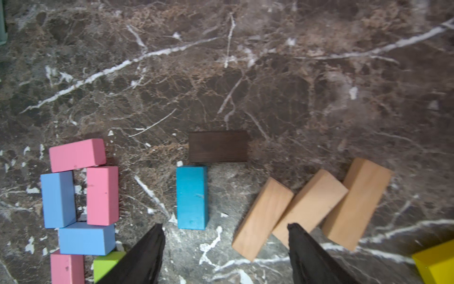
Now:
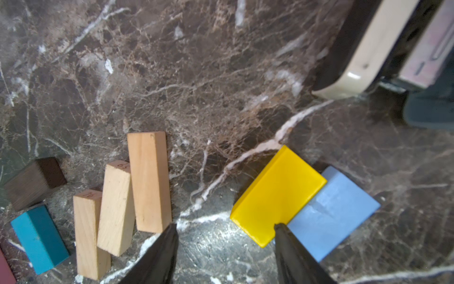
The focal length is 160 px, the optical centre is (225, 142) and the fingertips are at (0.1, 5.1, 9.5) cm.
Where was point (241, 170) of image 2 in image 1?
[434, 231]
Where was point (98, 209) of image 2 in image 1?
[294, 202]
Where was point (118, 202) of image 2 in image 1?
[321, 207]
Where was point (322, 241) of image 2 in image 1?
out of view
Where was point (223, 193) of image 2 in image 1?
[407, 240]
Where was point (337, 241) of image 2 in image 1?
out of view
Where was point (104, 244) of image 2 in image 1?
[280, 235]
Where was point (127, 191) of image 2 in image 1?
[337, 202]
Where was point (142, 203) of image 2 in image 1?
[347, 219]
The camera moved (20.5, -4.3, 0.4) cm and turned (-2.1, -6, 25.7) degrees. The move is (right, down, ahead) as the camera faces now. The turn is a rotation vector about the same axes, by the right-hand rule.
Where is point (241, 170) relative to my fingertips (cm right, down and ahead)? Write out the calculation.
Same point in image 1: (434, 231)
Lens distortion: small
With the camera's turn undone = (434, 231) rotated by (2.1, 6, -25.7) degrees = (506, 120)
Parallax in x = 506 − 241 = 265 px
Pixels from centre = 506 − 225 = 281 px
Depth = (focal length × move right − pixels from centre × move ahead) ÷ parallax = (160 × 20.5 − 281 × 0.4) ÷ 265 = (3280 − 112.4) ÷ 265 = 3167.6 ÷ 265 = 12.0 cm
Right of the camera ≈ 1.2 cm
Down from the camera ≈ 1.9 cm
From the fingertips = (right, down, depth) − fingertips = (1.2, 1.9, 12.0) − (0.1, 5.1, 9.5) = (1.1, -3.2, 2.5) cm
If I closed now, would that point be between the fingertips? no
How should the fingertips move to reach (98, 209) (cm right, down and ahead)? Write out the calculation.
Same point in image 1: (294, 202)
Lens distortion: small
With the camera's turn undone = (294, 202) rotated by (2.1, 6, -25.7) degrees = (333, 158)
Parallax in x = 333 − 98 = 235 px
Pixels from centre = 333 − 225 = 108 px
Depth = (focal length × move right − pixels from centre × move ahead) ÷ parallax = (160 × 20.5 − 108 × 0.4) ÷ 235 = (3280 − 43.2) ÷ 235 = 3236.8 ÷ 235 = 13.8 cm
Right of the camera ≈ -11.0 cm
Down from the camera ≈ 5.4 cm
From the fingertips = (right, down, depth) − fingertips = (-11.0, 5.4, 13.8) − (0.1, 5.1, 9.5) = (-11.1, 0.3, 4.3) cm
If I closed now, would that point be between the fingertips? no
